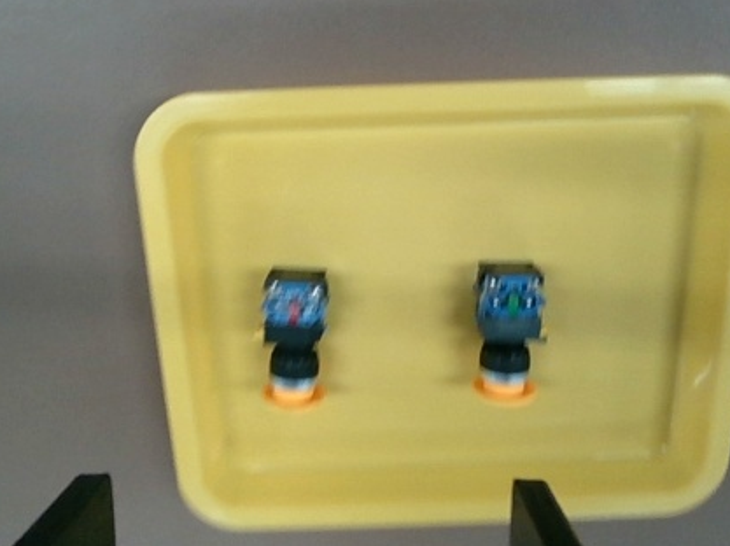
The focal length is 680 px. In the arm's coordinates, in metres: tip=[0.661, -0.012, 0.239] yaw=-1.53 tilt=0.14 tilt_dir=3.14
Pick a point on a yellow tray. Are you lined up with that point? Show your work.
Yellow tray: pixel (625, 184)
Going straight down, the gripper lands at: (342, 244)
Error right in the image ≈ 0.161 m
Error up in the image ≈ 0.033 m
Image right, in the arm's axes = (cos(yaw), sin(yaw)) = (cos(-1.53), sin(-1.53)) = (0.041, -0.999)
Image up, in the arm's axes = (-sin(yaw), cos(yaw)) = (0.999, 0.041)
Move = error right × image right + error up × image up = 0.161 × (0.041, -0.999) + 0.033 × (0.999, 0.041) = (0.040, -0.159) m
Target = tip + move = (0.661, -0.012) + (0.040, -0.159) = (0.701, -0.171) m
Distance to move = √(0.040² + (-0.159)²) = 0.164 m
Lined up (within 0.02 m)? 0.164 ≥ 0.02, so no
